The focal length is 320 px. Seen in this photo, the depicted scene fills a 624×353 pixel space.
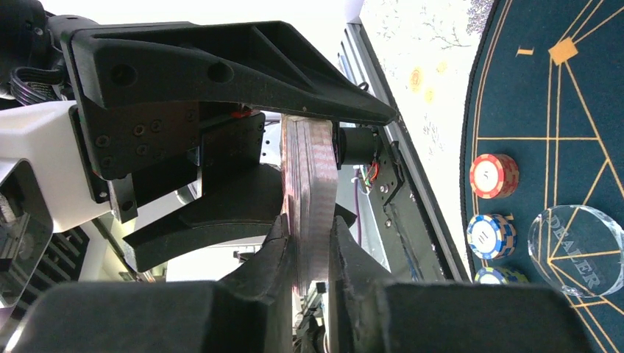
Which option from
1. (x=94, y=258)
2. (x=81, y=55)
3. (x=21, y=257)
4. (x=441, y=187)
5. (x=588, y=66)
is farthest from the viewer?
(x=94, y=258)

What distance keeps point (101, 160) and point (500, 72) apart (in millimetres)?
312

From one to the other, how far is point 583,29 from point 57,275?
14.417ft

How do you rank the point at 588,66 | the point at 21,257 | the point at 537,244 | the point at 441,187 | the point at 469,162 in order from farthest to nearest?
1. the point at 441,187
2. the point at 469,162
3. the point at 537,244
4. the point at 588,66
5. the point at 21,257

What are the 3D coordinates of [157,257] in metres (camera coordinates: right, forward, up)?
(-0.080, 0.160, -0.039)

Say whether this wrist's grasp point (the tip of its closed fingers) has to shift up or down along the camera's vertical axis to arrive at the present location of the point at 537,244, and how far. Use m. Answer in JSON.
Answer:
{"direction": "down", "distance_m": 0.032}

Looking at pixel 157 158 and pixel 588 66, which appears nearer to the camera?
pixel 157 158

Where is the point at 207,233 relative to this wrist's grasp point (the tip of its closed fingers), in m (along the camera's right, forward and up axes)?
(-0.056, 0.020, -0.010)

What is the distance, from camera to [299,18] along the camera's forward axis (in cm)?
66.2

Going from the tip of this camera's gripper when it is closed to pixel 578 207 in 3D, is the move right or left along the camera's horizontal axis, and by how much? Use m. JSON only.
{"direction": "right", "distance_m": 0.182}

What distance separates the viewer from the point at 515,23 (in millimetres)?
269

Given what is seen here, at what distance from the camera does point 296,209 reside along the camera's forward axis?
0.12 m

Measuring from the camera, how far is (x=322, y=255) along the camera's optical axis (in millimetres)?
126

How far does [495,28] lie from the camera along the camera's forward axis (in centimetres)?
29.0

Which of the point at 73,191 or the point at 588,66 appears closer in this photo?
the point at 73,191

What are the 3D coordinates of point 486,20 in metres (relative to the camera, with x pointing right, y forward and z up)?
(0.167, 0.306, 0.155)

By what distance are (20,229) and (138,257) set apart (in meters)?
0.05

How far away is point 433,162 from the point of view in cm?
39.2

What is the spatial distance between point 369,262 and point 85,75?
10.7cm

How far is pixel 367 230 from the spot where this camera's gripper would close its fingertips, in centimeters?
44.8

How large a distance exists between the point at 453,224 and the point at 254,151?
25.4 centimetres

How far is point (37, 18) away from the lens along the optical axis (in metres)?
0.15

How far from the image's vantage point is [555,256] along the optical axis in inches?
9.24

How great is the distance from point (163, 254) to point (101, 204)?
3.8 centimetres

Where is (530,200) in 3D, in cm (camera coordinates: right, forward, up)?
(17.7, 25.8, -1.7)

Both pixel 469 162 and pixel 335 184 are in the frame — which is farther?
pixel 469 162

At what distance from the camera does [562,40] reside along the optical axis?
0.23 m
